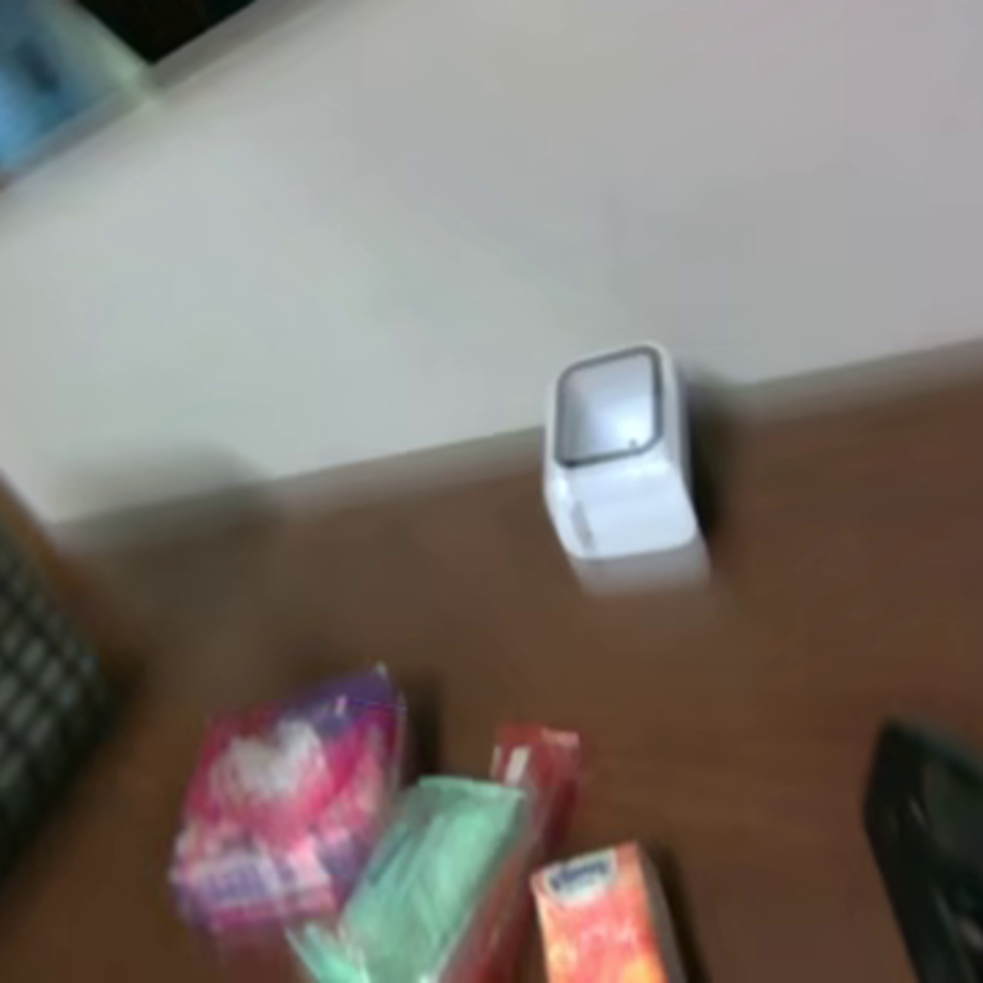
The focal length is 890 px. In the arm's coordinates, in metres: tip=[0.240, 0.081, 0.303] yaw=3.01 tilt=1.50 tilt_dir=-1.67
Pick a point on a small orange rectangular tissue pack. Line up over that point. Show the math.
Small orange rectangular tissue pack: at (599, 891)
Spot straight below the gripper: below the picture
Gap right in the picture ≈ -0.047 m
Gap up in the picture ≈ 0.180 m
Picture right, in the arm's axes = (cos(yaw), sin(yaw)) = (cos(3.01), sin(3.01)) = (-0.991, 0.131)
Picture up, in the arm's axes = (-sin(yaw), cos(yaw)) = (-0.131, -0.991)
Move = gap right · picture right + gap up · picture up = -0.047 · (-0.991, 0.131) + 0.180 · (-0.131, -0.991) = (0.023, -0.185) m
New position = tip + move = (0.240, 0.081) + (0.023, -0.185) = (0.263, -0.104) m
Length of the move = √(0.023² + (-0.185)²) = 0.186 m
Lined up already (within 0.02 m)? 0.186 ≥ 0.02, so no
